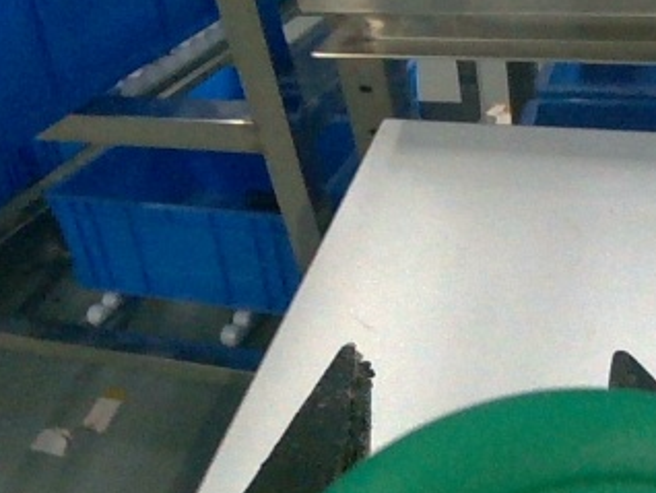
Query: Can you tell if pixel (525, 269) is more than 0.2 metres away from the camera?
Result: Yes
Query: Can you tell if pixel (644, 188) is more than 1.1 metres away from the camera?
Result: No
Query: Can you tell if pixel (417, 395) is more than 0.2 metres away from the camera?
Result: Yes
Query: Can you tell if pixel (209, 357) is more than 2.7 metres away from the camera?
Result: No
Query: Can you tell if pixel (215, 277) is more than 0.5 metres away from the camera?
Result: Yes
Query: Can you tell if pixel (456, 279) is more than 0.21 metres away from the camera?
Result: Yes
